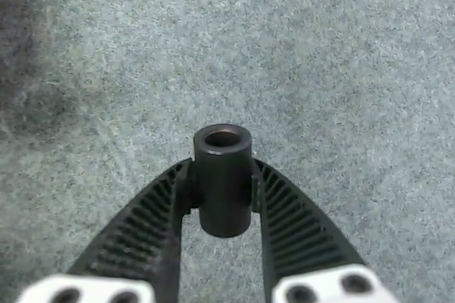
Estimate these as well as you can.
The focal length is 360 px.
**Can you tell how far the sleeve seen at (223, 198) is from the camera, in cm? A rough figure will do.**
13 centimetres

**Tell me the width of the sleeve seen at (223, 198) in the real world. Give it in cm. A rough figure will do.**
2 centimetres

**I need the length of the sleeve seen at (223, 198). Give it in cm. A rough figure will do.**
4 centimetres

